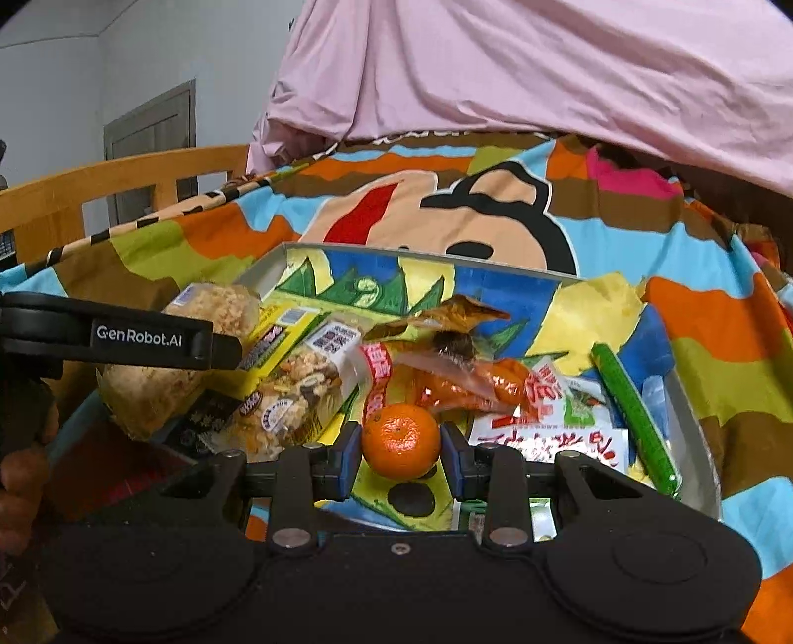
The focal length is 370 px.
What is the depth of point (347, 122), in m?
0.655
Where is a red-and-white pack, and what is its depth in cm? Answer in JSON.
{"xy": [550, 441], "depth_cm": 18.5}
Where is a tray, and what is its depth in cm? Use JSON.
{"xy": [694, 426], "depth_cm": 16.8}
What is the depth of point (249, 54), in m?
0.878
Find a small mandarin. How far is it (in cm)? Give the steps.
Position in the image: (402, 439)
Endpoints: (401, 403), (401, 482)
Span in pixels = 482 - 403 = 79 px
True span: about 3.0 cm
Distance = focal length * true span / span in pixels = 370 * 3.0 / 79 = 14.1 cm
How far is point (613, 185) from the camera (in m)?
0.381
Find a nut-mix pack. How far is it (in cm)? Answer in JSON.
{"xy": [298, 392], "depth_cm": 20.3}
